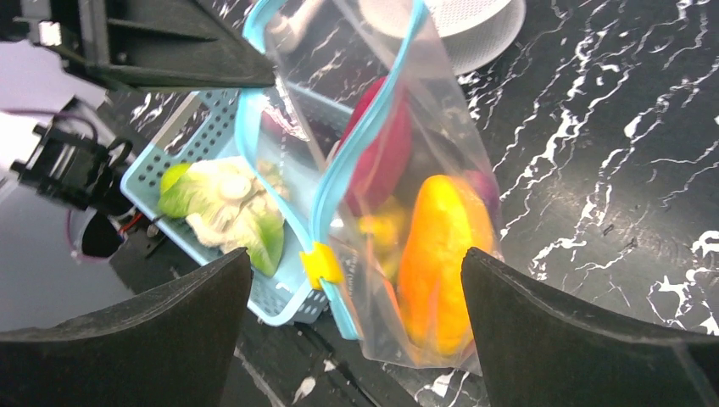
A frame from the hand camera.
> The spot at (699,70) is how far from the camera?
36.5 centimeters from the camera.
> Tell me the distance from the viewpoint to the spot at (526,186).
Maybe 37.2 centimeters.
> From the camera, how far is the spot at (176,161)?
Estimated at 47.6 centimeters.
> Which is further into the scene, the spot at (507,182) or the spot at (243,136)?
The spot at (507,182).
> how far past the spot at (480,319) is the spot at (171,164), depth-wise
The spot at (171,164) is 34.5 centimeters farther back.
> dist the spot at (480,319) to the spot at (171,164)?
approx 45.7 centimeters
